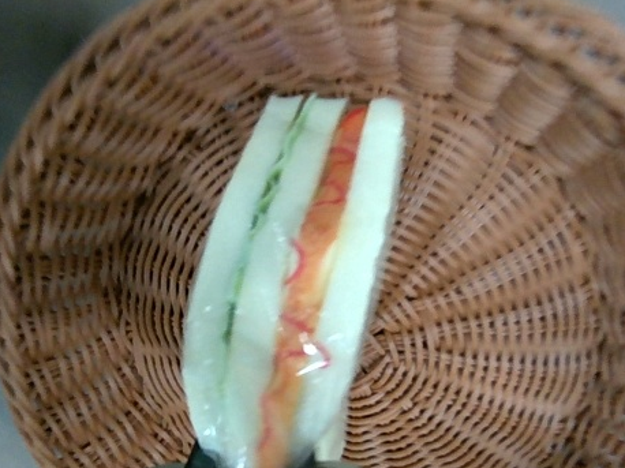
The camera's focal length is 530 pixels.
[INFO] range to pixel <156, 18> (millimeters): 177
[INFO] estimated depth of the sandwich seen at <299, 276> (millimeters): 143
[INFO] viewer distance to pixel <133, 467> (millimeters): 255
[INFO] closer one (pixel <59, 304>, pixel <294, 314>): pixel <294, 314>
[INFO] depth at pixel <225, 26> (millimeters): 180
[INFO] pixel <118, 336> distance to camera (millimeters): 258
[INFO] pixel <118, 341> z distance from camera (millimeters): 259
